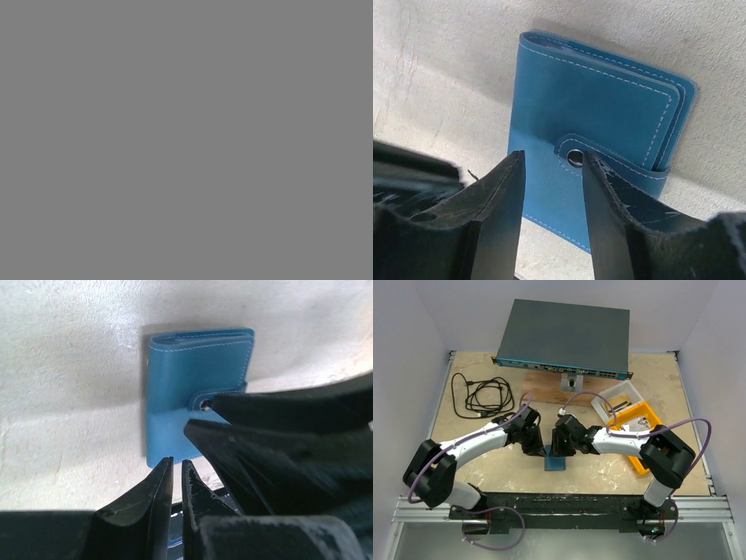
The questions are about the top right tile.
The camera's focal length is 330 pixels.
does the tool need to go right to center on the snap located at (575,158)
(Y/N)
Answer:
Y
